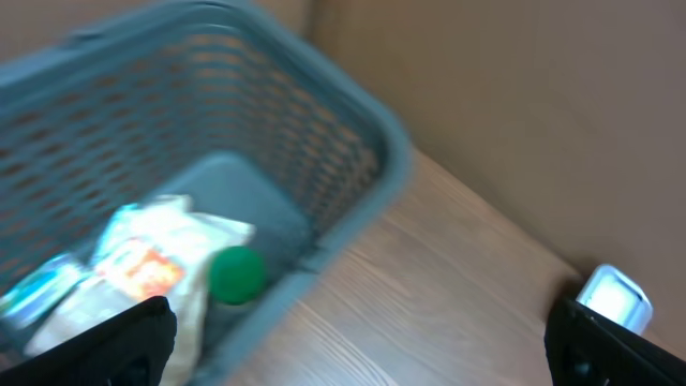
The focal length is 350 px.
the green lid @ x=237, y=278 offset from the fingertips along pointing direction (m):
0.24
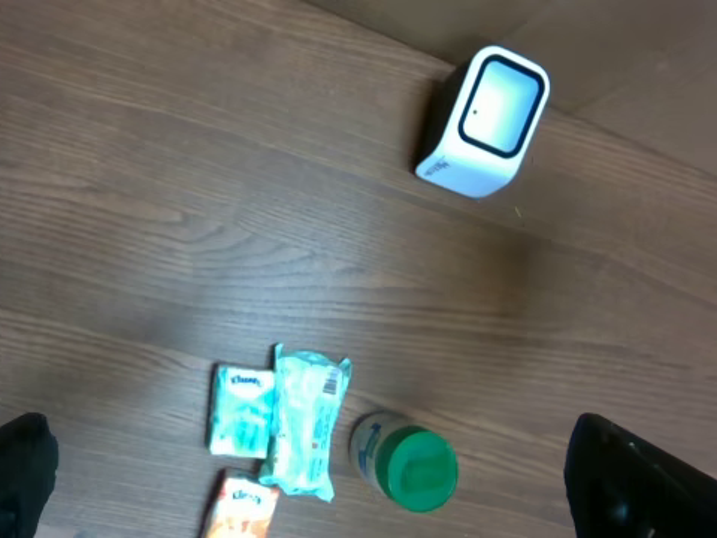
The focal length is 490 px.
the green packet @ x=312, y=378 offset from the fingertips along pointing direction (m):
0.28
